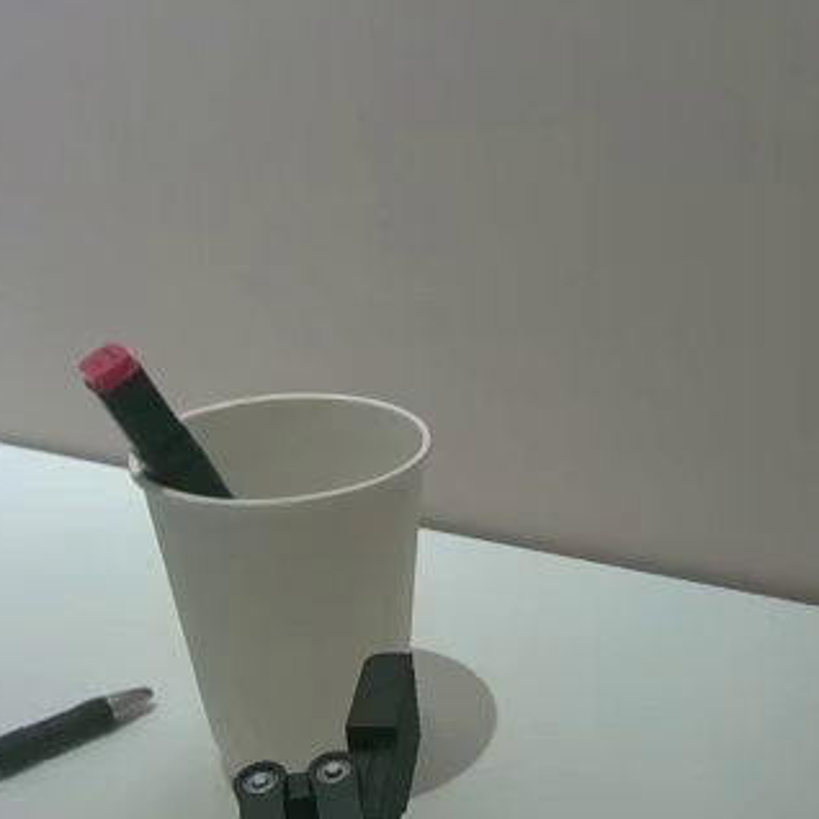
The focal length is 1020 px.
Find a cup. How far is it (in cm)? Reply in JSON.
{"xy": [292, 573], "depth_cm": 28.1}
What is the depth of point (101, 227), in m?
0.514
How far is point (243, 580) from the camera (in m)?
0.280
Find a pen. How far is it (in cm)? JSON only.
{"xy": [11, 753], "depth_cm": 33.6}
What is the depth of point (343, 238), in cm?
46.7
